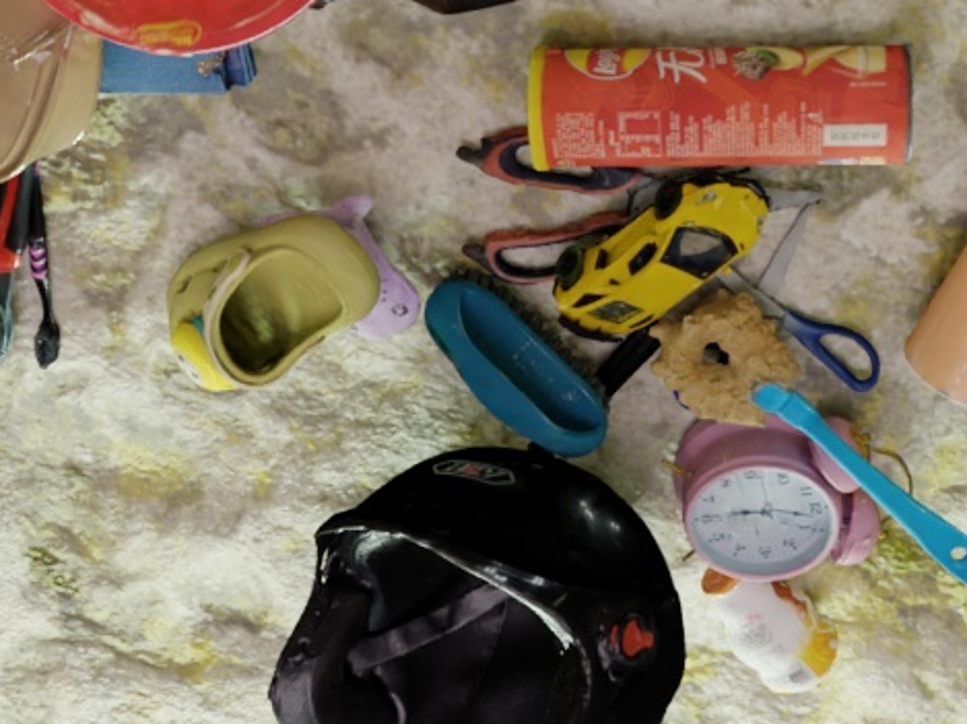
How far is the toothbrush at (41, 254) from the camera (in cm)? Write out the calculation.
Edge pixels: (32, 168), (50, 365)
Physical span across the line of sight ≈ 12.3 cm
Span in the image = √((50 - 32)² + (365 - 168)²) = 198 px
Focal length ≈ 1890 px
Depth = focal length · physical span / span in the image = 1890 · 12.3 / 198 = 117.4 cm
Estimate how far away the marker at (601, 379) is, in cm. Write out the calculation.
Edge pixels: (652, 332), (552, 452)
Physical span across the line of sight ≈ 10.1 cm
Span in the image = √((652 - 552)² + (452 - 332)²) = 156 px
Depth = focal length · physical span / span in the image = 1890 · 10.1 / 156 = 122.4 cm
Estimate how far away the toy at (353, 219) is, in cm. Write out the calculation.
Edge pixels: (343, 198), (397, 336)
Physical span across the line of sight ≈ 9.1 cm
Span in the image = √((397 - 343)² + (336 - 198)²) = 148 px
Depth = focal length · physical span / span in the image = 1890 · 9.1 / 148 = 116.2 cm
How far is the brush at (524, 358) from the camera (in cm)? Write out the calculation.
Edge pixels: (432, 292), (596, 450)
Physical span across the line of sight ≈ 14.1 cm
Span in the image = √((596 - 432)² + (450 - 292)²) = 228 px
Depth = focal length · physical span / span in the image = 1890 · 14.1 / 228 = 116.9 cm
